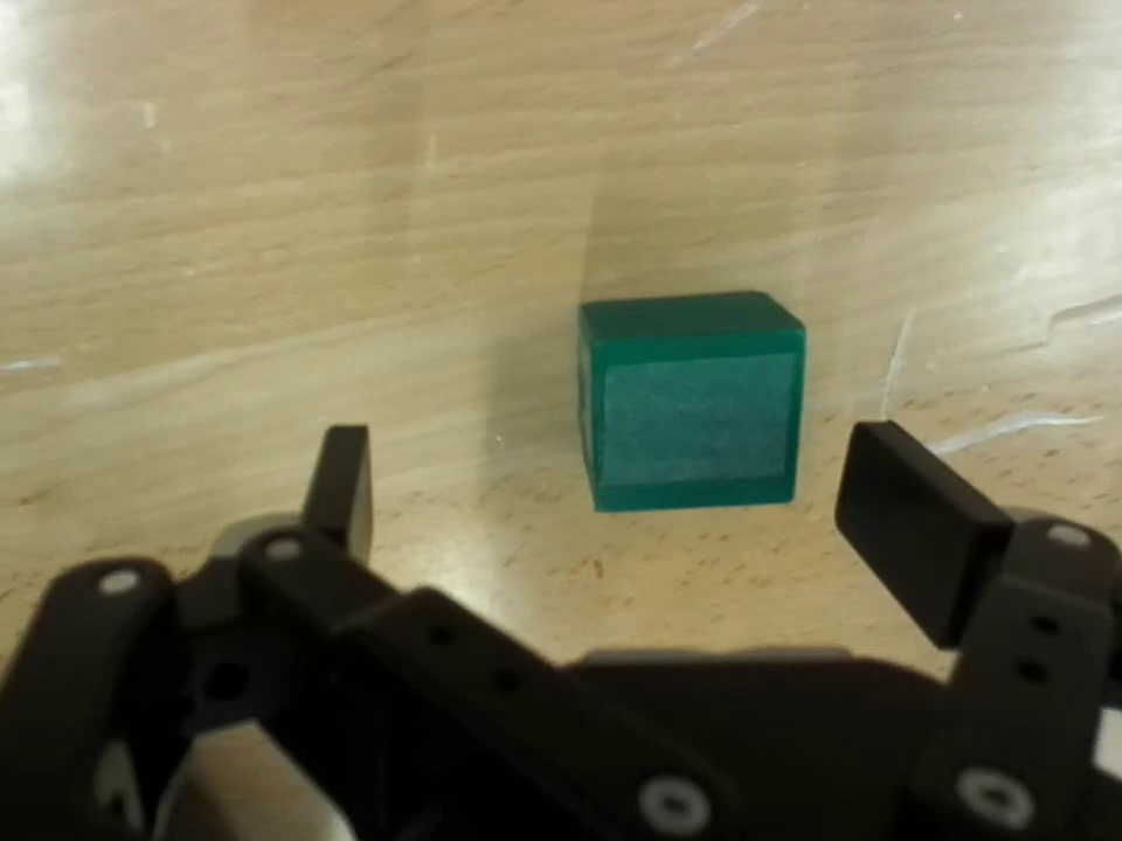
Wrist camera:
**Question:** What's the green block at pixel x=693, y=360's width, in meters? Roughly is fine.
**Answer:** 0.04 meters wide.

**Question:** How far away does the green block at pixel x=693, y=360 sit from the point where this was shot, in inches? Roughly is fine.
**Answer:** Depth: 6 inches.

